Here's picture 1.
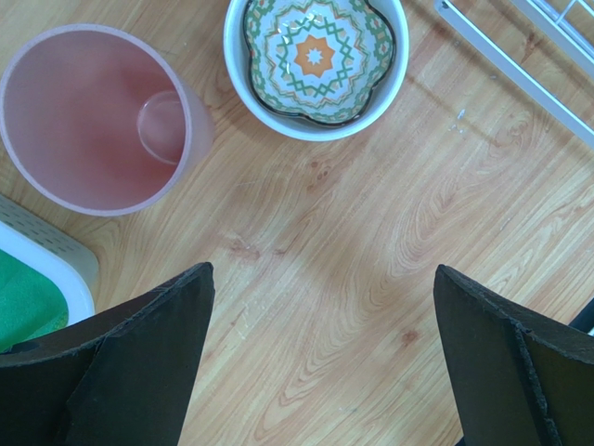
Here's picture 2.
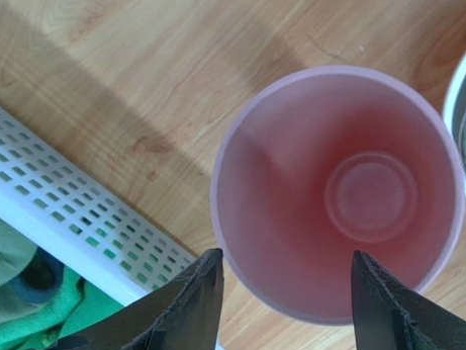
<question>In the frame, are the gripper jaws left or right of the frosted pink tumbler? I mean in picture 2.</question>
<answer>Left</answer>
